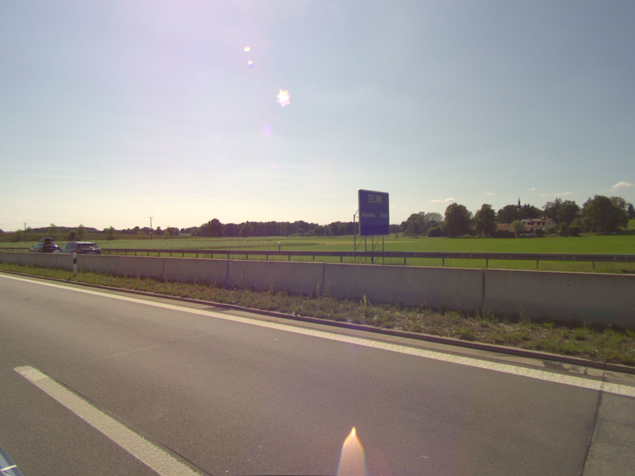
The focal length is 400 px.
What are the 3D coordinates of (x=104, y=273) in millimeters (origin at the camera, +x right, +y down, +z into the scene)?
(-8770, 1425, 15759)

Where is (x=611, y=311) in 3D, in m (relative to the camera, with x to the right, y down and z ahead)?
(4.24, 1.04, 6.05)

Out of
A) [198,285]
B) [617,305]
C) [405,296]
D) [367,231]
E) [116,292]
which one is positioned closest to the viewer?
[617,305]

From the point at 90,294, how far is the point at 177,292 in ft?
9.57

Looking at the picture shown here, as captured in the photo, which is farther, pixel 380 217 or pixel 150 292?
pixel 380 217

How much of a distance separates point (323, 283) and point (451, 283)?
9.61 ft

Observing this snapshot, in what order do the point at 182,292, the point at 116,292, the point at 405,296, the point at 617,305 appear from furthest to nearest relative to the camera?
the point at 116,292, the point at 182,292, the point at 405,296, the point at 617,305

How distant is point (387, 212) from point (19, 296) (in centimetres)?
2025

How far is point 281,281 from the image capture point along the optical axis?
10.0m

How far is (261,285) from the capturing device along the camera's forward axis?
1034cm

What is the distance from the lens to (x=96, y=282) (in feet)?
46.8

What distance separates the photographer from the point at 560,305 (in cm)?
643

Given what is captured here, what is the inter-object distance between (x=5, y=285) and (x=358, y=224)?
16.9m

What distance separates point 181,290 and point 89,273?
680 centimetres

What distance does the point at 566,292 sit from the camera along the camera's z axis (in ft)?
21.1

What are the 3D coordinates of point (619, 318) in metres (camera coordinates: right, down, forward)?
(4.28, 1.11, 5.95)

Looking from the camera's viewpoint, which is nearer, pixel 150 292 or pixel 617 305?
pixel 617 305

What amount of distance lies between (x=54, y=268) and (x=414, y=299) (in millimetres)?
19513

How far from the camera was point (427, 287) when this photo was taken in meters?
7.78

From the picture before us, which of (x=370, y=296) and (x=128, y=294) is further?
(x=128, y=294)

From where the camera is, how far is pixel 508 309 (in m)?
6.81

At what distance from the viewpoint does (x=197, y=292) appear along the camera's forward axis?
10.9 meters

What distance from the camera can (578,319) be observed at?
6190mm
